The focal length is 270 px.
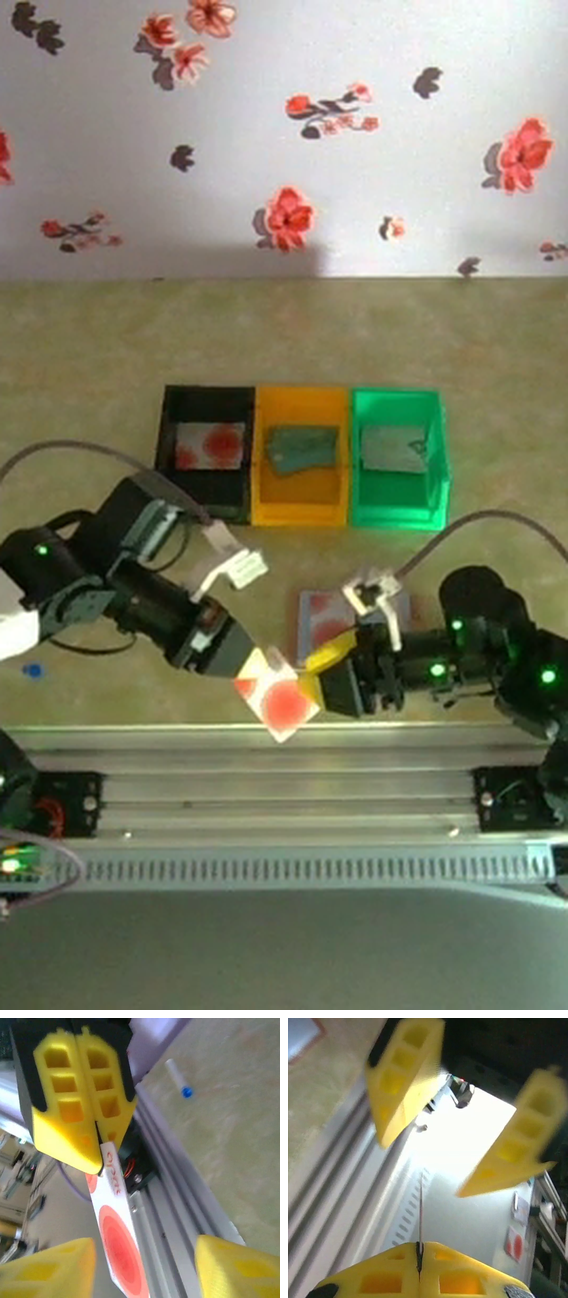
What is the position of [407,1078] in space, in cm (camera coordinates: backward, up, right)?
(-12.0, 3.6, -0.9)

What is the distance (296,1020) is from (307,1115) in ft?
0.271

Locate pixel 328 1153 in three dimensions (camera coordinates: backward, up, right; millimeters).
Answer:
(-260, 5, -100)

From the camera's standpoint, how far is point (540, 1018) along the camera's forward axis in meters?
0.116

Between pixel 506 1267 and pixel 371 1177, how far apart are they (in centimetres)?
40.1

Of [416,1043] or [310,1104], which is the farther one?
[310,1104]

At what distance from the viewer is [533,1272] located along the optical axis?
0.719m

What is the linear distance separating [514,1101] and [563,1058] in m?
0.053

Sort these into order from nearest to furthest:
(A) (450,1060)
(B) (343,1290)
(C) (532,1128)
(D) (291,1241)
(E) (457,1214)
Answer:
(B) (343,1290) < (C) (532,1128) < (A) (450,1060) < (D) (291,1241) < (E) (457,1214)

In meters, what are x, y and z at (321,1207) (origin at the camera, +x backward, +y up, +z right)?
(-0.249, -0.048, -0.102)

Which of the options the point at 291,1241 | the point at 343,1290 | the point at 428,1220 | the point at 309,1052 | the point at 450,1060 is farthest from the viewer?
the point at 428,1220

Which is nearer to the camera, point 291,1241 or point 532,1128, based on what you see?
point 532,1128

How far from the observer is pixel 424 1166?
37.4 centimetres

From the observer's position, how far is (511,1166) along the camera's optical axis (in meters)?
0.113

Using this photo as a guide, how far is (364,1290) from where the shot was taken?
0.069 m

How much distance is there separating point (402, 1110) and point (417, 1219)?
0.822 feet

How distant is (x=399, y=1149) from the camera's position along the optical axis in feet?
1.106

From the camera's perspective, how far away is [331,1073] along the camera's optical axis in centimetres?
26.5

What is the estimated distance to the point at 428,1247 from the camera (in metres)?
0.084

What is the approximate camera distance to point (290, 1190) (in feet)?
0.747

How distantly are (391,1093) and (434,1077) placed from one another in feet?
0.114

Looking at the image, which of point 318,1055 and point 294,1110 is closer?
point 294,1110

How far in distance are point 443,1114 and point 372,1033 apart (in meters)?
0.163
